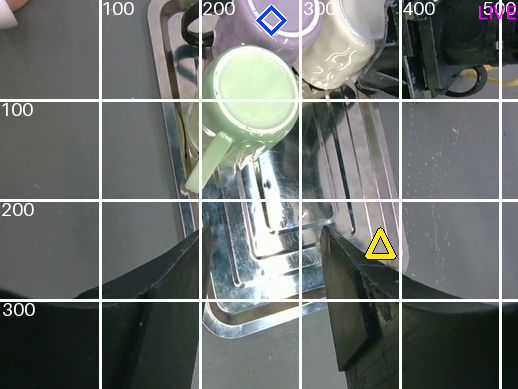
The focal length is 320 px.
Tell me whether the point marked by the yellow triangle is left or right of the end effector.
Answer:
Right
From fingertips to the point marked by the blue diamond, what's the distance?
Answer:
197 mm
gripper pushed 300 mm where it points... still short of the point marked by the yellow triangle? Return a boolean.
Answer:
False
